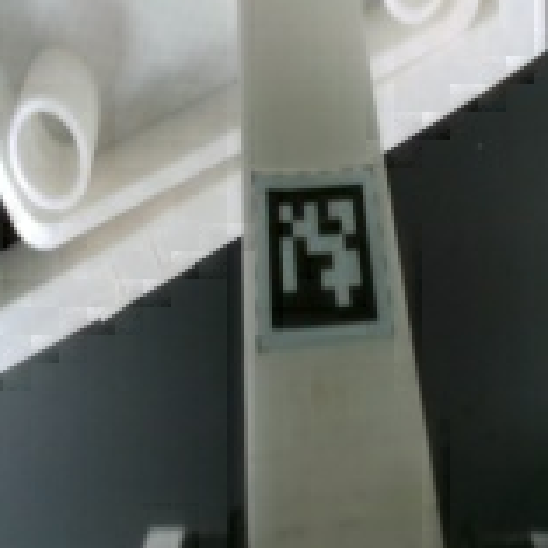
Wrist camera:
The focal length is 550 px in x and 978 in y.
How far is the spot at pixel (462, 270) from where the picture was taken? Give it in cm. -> around 32.1cm
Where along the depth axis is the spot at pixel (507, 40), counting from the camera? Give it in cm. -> around 23.5cm
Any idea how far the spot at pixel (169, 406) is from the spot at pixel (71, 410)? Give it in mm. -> around 57mm
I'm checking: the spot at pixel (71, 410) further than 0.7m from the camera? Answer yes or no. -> no
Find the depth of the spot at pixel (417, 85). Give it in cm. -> around 24.1cm
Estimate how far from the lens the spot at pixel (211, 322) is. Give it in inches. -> around 12.8in
